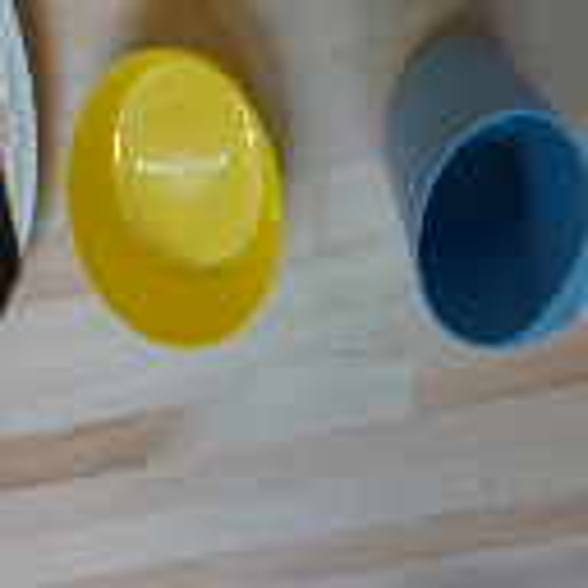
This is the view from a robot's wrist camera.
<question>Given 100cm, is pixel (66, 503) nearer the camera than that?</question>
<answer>yes</answer>
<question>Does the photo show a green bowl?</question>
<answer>no</answer>
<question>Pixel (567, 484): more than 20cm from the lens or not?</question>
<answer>yes</answer>
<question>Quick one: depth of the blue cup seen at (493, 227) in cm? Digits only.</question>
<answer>32.6</answer>
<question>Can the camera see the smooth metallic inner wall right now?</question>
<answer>no</answer>
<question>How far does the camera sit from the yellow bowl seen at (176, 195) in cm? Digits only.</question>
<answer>35.3</answer>
